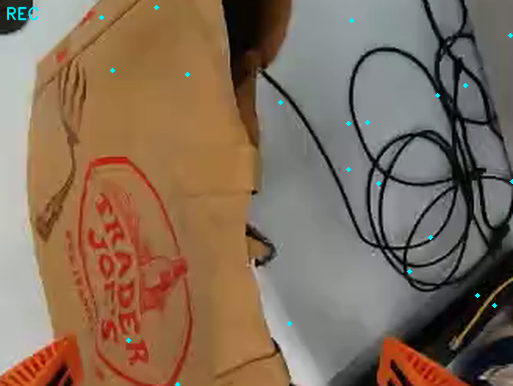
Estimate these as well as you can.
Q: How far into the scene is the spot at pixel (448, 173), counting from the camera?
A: 685 mm
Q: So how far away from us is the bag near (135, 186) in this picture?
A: 222 mm
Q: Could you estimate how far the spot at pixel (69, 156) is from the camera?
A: 283 mm
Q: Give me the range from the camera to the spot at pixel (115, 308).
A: 269 mm
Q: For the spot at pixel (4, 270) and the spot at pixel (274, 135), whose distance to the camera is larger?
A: the spot at pixel (274, 135)
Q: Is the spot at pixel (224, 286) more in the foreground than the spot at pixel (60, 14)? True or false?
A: true
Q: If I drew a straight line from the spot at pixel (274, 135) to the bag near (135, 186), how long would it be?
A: 335 mm
